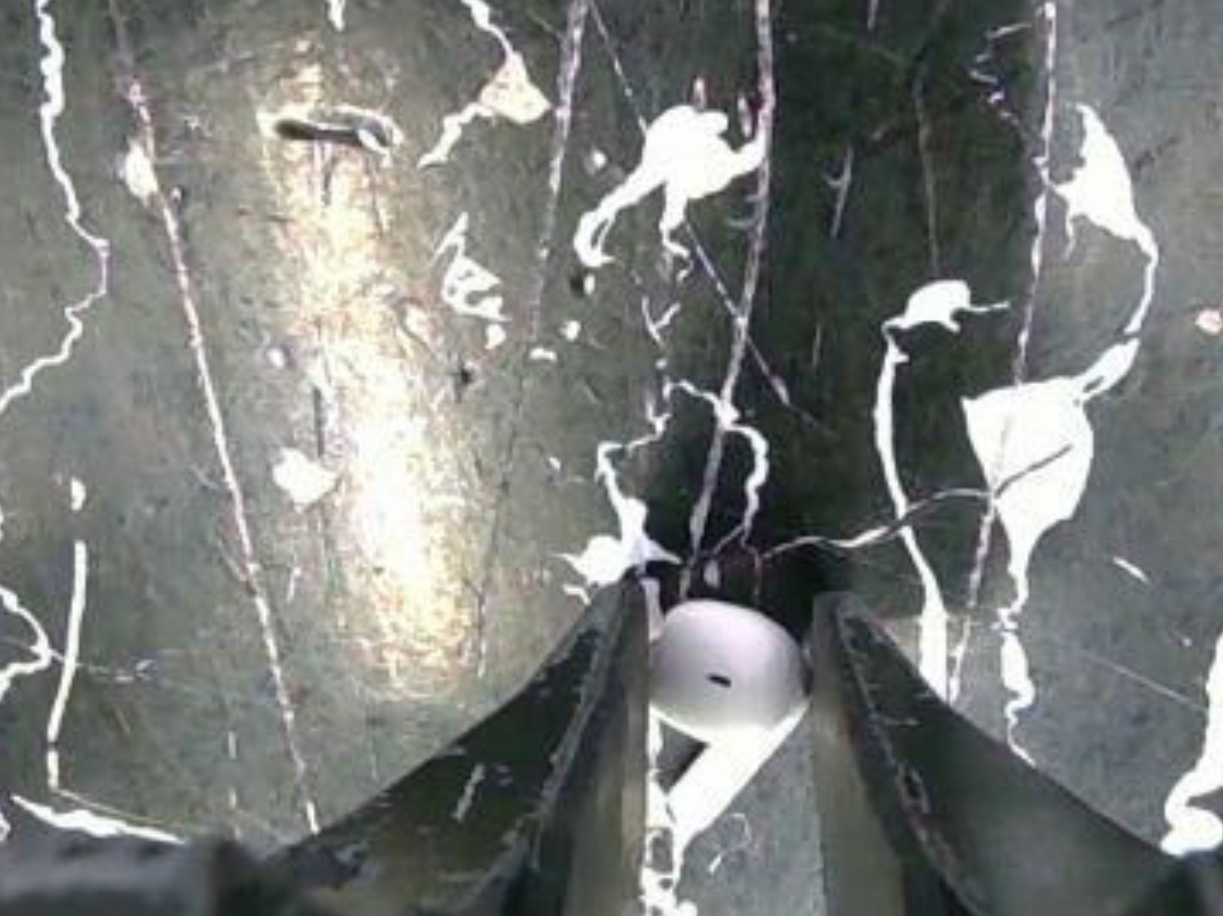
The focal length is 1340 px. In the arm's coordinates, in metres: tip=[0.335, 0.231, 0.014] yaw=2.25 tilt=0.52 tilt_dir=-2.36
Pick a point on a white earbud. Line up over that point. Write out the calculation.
White earbud: at (725, 664)
Going straight down, the gripper lands at: (728, 619)
Gap right in the picture ~ 0.000 m
Gap up in the picture ~ -0.005 m
Picture right, in the arm's axes = (cos(yaw), sin(yaw)) = (cos(2.25), sin(2.25)) = (-0.628, 0.778)
Picture up, in the arm's axes = (-sin(yaw), cos(yaw)) = (-0.778, -0.628)
Move = gap right * picture right + gap up * picture up = 0.000 * (-0.628, 0.778) + (-0.005) * (-0.778, -0.628) = (0.004, 0.003) m
New position = tip + move = (0.335, 0.231) + (0.004, 0.003) = (0.339, 0.234) m
Distance to move = sqrt(0.004**2 + 0.003**2) = 0.005 m
Lined up to begin with (within 0.02 m)? 0.005 < 0.02, so yes
